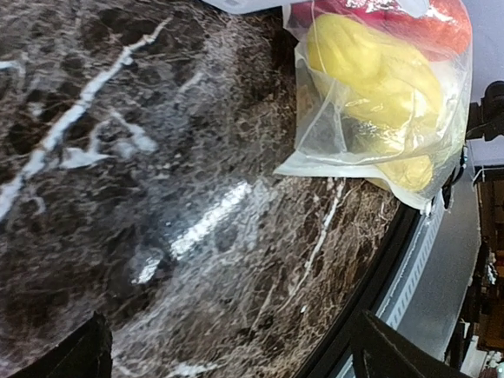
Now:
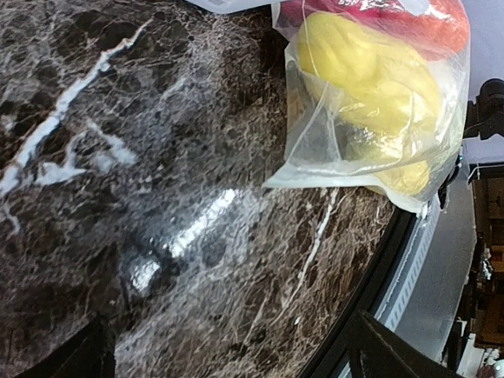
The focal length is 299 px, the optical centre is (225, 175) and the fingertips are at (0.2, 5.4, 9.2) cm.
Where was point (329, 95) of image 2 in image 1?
[336, 91]
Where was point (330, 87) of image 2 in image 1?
[337, 83]
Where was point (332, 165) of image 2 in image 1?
[339, 155]
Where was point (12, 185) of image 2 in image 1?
[38, 168]
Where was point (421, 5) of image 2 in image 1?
[421, 8]
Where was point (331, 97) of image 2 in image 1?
[338, 93]
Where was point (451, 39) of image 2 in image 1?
[453, 41]
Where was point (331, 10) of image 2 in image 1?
[339, 12]
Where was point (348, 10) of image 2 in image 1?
[355, 12]
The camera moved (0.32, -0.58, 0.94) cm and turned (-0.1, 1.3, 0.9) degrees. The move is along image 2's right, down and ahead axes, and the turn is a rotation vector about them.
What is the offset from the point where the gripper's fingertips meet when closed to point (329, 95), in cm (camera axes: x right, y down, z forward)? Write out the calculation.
Match in image 1: (336, 91)
Lens distortion: too large to triangulate
Depth ≈ 13.9 cm
Right of the camera ≈ 5.2 cm
Down from the camera ≈ -4.0 cm
Offset = (right, down, depth) - fingertips = (5.2, -4.0, 13.9) - (0.2, 5.4, 9.2) = (5.0, -9.4, 4.7) cm
Between the fingers? no
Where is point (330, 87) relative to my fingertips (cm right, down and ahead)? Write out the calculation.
Match in image 1: (337, 83)
Lens distortion: too large to triangulate
Depth ≈ 14.0 cm
Right of the camera ≈ 5.3 cm
Down from the camera ≈ -4.4 cm
Offset = (right, down, depth) - fingertips = (5.3, -4.4, 14.0) - (0.2, 5.4, 9.2) = (5.1, -9.8, 4.8) cm
Between the fingers? no
